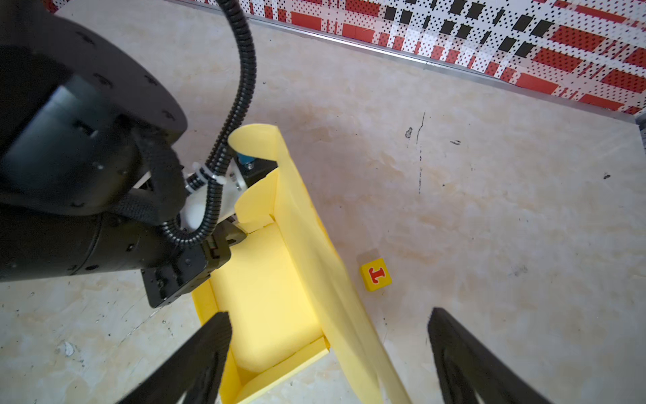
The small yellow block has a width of 0.031 m.
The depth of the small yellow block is 0.269 m.
